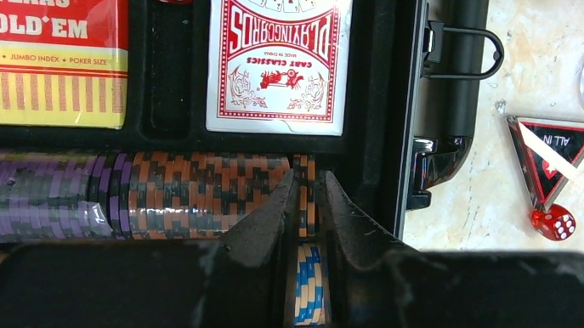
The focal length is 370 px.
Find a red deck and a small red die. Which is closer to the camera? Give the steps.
Red deck: at (279, 31), depth ≈ 16.7 cm
Small red die: at (552, 221), depth ≈ 23.0 cm
Compare the depths: 16.7 < 23.0
Closer: red deck
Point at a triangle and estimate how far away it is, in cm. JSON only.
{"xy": [551, 150], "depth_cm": 23.2}
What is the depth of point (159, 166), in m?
0.153
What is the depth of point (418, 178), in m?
0.176
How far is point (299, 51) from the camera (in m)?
0.170
